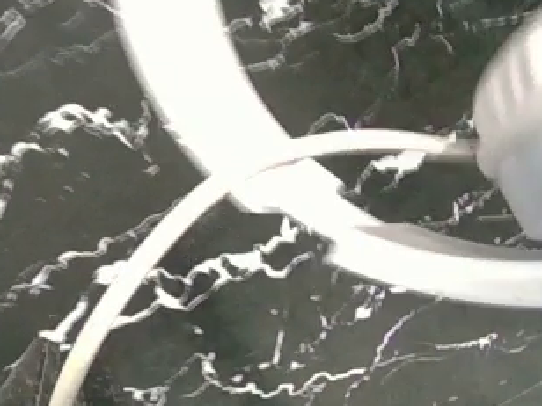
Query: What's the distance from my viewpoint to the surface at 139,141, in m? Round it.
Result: 0.44
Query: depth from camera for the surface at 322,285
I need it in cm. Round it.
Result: 40
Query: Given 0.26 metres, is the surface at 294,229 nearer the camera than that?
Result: No
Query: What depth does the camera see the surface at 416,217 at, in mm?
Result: 410
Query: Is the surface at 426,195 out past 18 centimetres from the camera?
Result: Yes
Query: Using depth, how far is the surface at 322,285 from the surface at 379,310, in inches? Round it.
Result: 1
